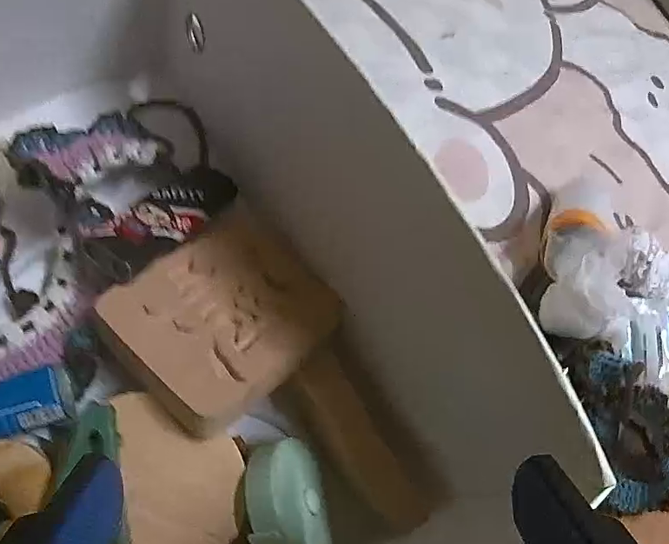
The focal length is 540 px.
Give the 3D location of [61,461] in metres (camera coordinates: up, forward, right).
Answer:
(-0.062, 0.156, -0.092)

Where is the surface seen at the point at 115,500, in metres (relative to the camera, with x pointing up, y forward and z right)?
(-0.047, 0.099, -0.046)

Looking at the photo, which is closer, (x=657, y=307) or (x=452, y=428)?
(x=452, y=428)

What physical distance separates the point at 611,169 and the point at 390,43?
204 millimetres

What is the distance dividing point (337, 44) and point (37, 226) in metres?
0.15

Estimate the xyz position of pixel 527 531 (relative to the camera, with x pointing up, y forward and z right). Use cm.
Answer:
(-5.2, 9.5, 4.0)

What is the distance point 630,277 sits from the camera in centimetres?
31.4

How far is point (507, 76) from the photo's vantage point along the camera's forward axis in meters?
0.39

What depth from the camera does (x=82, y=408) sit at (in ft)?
0.53

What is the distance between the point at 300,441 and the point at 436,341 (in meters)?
0.07

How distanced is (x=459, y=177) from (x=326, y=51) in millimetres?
186

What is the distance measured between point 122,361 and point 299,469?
0.07 metres

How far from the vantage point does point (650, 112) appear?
45.5 cm

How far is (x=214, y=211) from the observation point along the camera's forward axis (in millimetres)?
223

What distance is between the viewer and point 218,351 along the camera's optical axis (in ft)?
0.57

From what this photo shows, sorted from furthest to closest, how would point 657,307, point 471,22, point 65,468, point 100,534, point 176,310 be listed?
point 471,22
point 657,307
point 176,310
point 65,468
point 100,534

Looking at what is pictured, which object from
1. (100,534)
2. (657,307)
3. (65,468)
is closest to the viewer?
(100,534)

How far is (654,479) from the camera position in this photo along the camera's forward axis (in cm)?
22.0

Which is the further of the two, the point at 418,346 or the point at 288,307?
the point at 288,307

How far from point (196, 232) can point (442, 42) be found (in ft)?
0.87

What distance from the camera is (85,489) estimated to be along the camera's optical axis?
8.8 centimetres

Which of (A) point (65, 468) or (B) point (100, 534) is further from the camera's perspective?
(A) point (65, 468)

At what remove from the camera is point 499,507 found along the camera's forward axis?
15.1 centimetres
